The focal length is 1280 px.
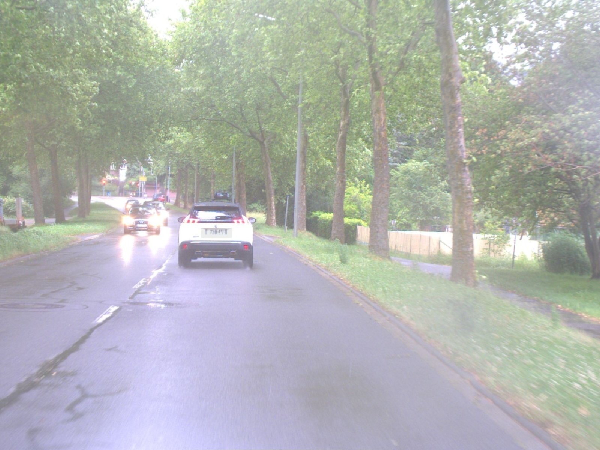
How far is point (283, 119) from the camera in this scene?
6822 cm

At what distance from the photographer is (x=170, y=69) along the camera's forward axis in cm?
6698

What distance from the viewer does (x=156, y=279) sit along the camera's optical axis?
25228 mm

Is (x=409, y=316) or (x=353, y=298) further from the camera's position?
(x=353, y=298)

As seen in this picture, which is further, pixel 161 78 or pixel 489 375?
pixel 161 78

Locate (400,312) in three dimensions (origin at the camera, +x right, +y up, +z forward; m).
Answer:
(1.40, -1.20, 17.94)

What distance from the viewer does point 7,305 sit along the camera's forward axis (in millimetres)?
18233

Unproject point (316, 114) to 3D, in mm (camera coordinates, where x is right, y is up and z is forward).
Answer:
(781, 5297, 62107)

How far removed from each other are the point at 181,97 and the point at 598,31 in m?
43.2

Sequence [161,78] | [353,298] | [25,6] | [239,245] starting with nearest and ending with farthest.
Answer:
[353,298] → [239,245] → [25,6] → [161,78]

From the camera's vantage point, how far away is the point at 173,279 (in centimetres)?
2560

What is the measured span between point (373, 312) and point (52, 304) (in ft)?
15.3

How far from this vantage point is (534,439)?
8646 millimetres

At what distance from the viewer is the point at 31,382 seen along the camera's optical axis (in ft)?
35.3

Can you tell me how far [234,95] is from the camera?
7675cm

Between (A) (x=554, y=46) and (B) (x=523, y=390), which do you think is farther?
(A) (x=554, y=46)

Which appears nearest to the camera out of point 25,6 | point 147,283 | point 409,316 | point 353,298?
point 409,316

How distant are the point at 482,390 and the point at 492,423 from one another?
1867 mm

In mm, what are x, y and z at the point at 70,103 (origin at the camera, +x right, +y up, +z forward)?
(-8789, 4611, 48974)

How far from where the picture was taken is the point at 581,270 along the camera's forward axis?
54.6 metres

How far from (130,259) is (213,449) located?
68.9ft

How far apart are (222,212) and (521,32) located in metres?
10.8

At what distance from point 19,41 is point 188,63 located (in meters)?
28.5
